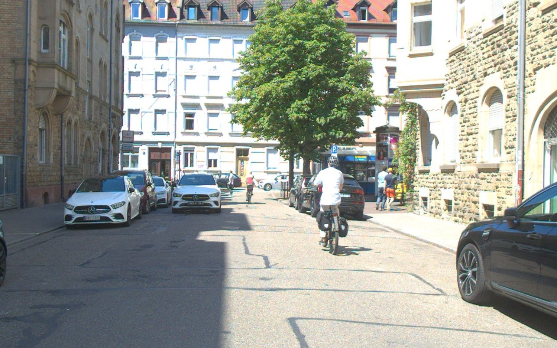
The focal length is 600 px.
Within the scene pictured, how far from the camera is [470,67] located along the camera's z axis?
18835mm

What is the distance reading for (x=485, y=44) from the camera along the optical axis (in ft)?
58.3

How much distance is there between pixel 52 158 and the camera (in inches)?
1003

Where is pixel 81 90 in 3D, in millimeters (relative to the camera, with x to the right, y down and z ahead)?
(-9954, -4044, 30044)

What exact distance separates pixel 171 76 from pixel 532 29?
4821 centimetres

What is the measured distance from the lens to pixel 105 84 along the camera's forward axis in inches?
1434

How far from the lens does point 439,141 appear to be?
70.3 ft

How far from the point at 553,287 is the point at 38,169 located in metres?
21.3

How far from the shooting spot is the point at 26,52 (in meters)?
22.3

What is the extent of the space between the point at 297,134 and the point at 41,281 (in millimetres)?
24551

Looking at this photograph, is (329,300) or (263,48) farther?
(263,48)

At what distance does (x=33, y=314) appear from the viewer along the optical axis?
6.36 meters

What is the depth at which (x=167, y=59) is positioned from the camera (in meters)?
59.7

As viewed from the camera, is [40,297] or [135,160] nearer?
[40,297]

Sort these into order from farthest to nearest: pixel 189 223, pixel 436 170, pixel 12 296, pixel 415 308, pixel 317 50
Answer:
pixel 317 50
pixel 436 170
pixel 189 223
pixel 12 296
pixel 415 308

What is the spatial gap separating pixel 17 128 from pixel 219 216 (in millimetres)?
8873

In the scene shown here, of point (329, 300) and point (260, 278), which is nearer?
point (329, 300)

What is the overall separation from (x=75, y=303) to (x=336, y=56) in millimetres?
26959

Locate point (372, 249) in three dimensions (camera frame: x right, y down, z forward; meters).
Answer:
(1.94, 1.48, 12.52)

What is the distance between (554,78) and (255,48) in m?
20.9

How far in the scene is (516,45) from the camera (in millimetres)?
15855

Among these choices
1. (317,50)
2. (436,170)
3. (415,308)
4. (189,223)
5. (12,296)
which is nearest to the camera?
(415,308)

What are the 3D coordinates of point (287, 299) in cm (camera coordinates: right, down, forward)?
(11, 142, 714)
